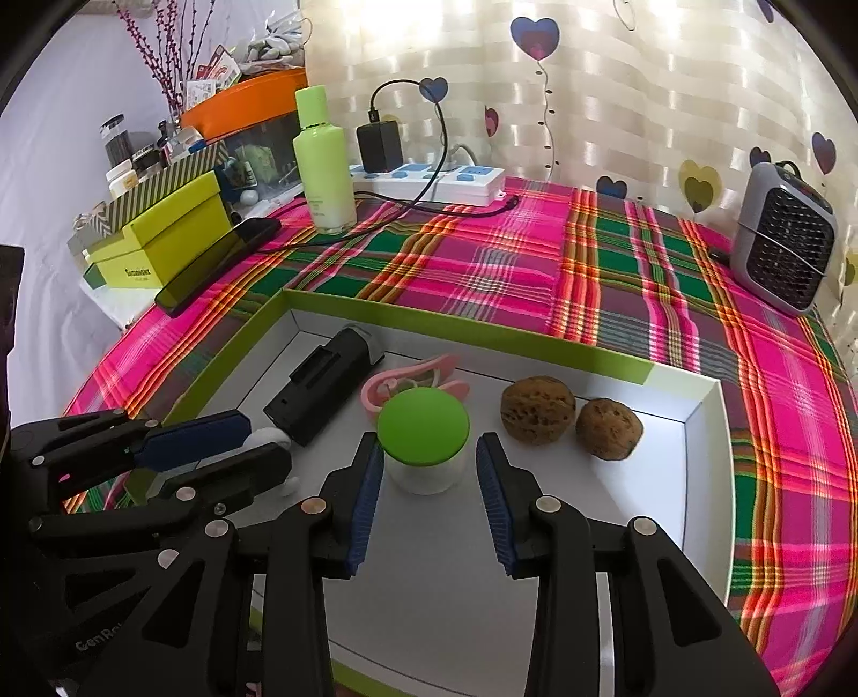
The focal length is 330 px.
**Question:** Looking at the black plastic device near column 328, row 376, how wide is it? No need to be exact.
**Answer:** Approx. 1 in.

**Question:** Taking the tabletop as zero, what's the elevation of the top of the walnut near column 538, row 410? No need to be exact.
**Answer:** Approx. 1 in.

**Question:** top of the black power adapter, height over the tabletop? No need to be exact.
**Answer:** Approx. 4 in.

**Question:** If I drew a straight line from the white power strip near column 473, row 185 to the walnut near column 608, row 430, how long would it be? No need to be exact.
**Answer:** Approx. 11 in.

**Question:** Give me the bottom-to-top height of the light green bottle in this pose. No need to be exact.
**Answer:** Approx. 6 in.

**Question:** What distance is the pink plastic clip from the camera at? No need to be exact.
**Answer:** Approx. 6 in.

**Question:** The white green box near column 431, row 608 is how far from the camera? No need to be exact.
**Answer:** Approx. 4 in.

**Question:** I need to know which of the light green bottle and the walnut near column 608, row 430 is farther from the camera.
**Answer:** The light green bottle.

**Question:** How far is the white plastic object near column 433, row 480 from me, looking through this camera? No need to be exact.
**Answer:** Approx. 5 in.

